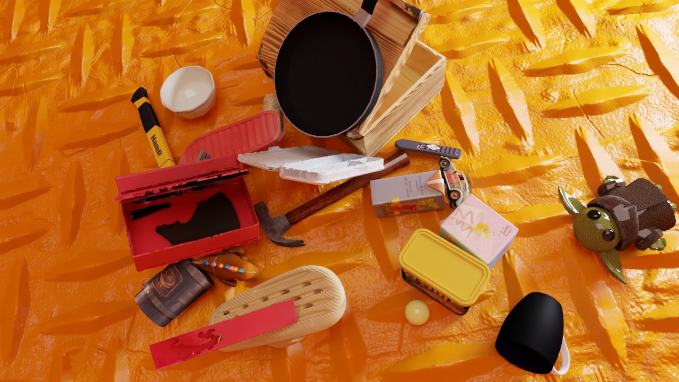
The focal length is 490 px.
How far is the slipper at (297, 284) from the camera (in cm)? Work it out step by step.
Opposite edges: (219, 350), (344, 293)
Actual size parallel to the image plane ≈ 22.6 cm
Size in the image = √((344 − 219)² + (350 − 293)²) = 137 px
Depth = focal length × actual size / size in the image = 490 × 22.6 / 137 = 80.8 cm
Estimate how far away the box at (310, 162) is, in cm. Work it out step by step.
Opposite edges: (238, 156), (383, 168)
Actual size parallel to the image plane ≈ 25.1 cm
Size in the image = √((383 − 238)² + (168 − 156)²) = 145 px
Depth = focal length × actual size / size in the image = 490 × 25.1 / 145 = 84.8 cm
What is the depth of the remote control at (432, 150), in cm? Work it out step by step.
Opposite edges: (394, 143), (461, 154)
Actual size parallel to the image plane ≈ 12.6 cm
Size in the image = √((461 − 394)² + (154 − 143)²) = 68 px
Depth = focal length × actual size / size in the image = 490 × 12.6 / 68 = 90.8 cm
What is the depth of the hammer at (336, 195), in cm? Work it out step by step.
Opposite edges: (257, 218), (409, 162)
Actual size parallel to the image plane ≈ 30.0 cm
Size in the image = √((409 − 257)² + (218 − 162)²) = 162 px
Depth = focal length × actual size / size in the image = 490 × 30.0 / 162 = 90.7 cm
